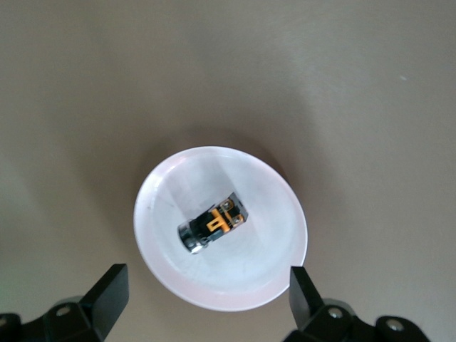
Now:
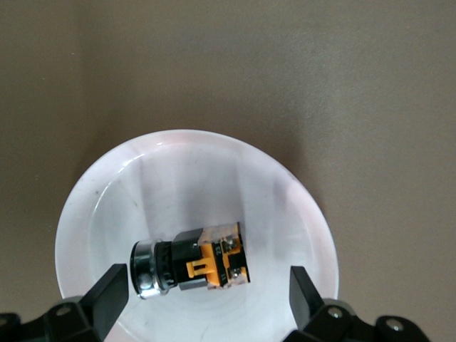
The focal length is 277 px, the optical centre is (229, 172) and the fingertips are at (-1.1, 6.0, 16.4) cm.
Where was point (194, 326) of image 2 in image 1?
[236, 266]
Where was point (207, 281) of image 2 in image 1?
[222, 230]
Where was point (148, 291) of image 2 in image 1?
[195, 248]
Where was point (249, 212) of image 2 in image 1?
[236, 184]
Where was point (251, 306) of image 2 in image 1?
[264, 239]
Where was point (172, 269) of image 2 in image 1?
[201, 231]
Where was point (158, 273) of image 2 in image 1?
[195, 236]
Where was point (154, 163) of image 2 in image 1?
[173, 178]
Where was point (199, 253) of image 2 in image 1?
[212, 216]
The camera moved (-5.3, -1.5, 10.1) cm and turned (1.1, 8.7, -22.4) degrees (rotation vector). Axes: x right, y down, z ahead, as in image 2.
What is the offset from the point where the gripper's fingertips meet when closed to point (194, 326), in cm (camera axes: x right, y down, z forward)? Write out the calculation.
Match in image 1: (236, 266)
Lens distortion: small
Corrected for the turn = (236, 266) rotated by (-1.1, -8.7, 22.4) degrees = (156, 261)
Disparity in y = 261 − 326 = -65 px
Pixels from centre = 261 − 172 = 89 px
Depth = (focal length × move down − pixels from centre × move ahead) / disparity = (277 × (-1.5) − 89 × 10.1) / (-65) = (-415.5 − 898.9) / (-65) = -1314.4 / (-65) = 20.2 cm
Right of the camera ≈ -2.6 cm
Down from the camera ≈ 11.4 cm
From the fingertips = (right, down, depth) − fingertips = (-2.6, 11.4, 20.2) − (-1.1, 6.0, 16.4) = (-1.5, 5.4, 3.8) cm
Between the fingers? no
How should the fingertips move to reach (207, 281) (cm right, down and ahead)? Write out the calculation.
Match in image 1: (222, 230)
Lens distortion: small
Corrected for the turn = (222, 230) rotated by (-1.1, -8.7, 22.4) degrees = (157, 221)
Disparity in y = 221 − 281 = -60 px
Pixels from centre = 221 − 172 = 49 px
Depth = (focal length × move down − pixels from centre × move ahead) / disparity = (277 × (-1.5) − 49 × 10.1) / (-60) = (-415.5 − 494.9) / (-60) = -910.4 / (-60) = 15.2 cm
Right of the camera = (x − centre x) × depth / focal length = (207 − 229) × 15.2 / 277 = -1.2 cm
Down from the camera = (y − centre y) × depth / focal length = (281 − 172) × 15.2 / 277 = 6.0 cm
From the fingertips = (right, down, depth) − fingertips = (-1.2, 6.0, 15.2) − (-1.1, 6.0, 16.4) = (-0.1, 0.0, -1.2) cm
Between the fingers? yes
